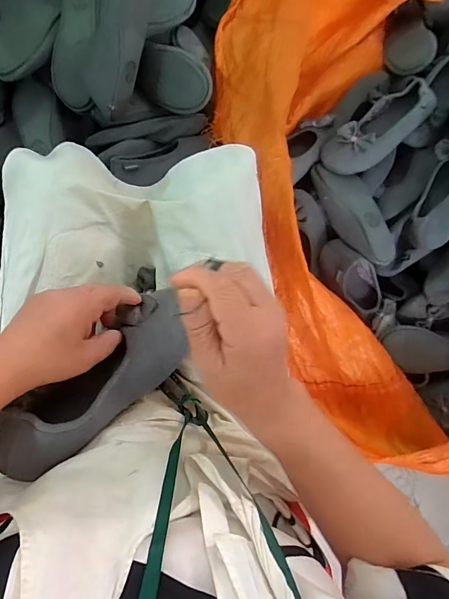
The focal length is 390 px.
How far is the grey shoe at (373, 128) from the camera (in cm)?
74.3
